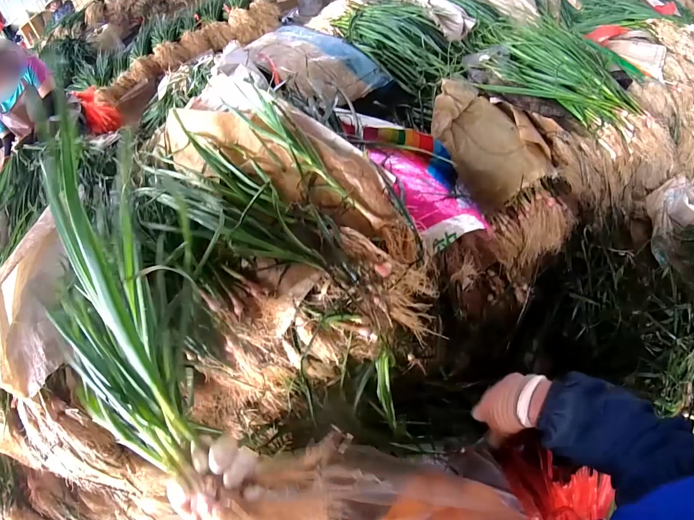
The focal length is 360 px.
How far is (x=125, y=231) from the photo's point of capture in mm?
338

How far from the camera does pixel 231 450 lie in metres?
0.260

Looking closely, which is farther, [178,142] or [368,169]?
[178,142]

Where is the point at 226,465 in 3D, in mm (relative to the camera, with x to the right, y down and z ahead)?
(-99, 166, 242)

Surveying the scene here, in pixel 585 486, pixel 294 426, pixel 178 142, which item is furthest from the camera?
pixel 178 142

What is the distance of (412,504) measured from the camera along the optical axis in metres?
0.362

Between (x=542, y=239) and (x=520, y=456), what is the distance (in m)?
0.421

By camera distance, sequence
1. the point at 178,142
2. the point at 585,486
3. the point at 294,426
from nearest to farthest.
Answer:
the point at 585,486, the point at 294,426, the point at 178,142

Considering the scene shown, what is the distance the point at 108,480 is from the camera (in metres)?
0.413

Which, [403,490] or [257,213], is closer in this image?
[403,490]

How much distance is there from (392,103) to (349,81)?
0.139 metres

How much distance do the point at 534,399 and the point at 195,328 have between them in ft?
1.555

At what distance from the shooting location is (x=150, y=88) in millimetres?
1492

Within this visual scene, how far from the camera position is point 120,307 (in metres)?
0.213

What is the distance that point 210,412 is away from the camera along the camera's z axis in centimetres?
53.1

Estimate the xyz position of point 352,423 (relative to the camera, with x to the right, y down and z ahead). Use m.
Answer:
(0.010, 0.279, 0.563)

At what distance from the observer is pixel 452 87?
2.320ft

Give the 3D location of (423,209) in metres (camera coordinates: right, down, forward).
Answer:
(0.117, -0.079, 0.535)

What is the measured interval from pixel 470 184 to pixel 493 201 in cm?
5.9

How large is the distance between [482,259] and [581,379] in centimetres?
36.9

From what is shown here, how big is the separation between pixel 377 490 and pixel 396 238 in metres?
0.344

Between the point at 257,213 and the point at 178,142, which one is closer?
the point at 257,213

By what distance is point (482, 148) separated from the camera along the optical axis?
26.51 inches
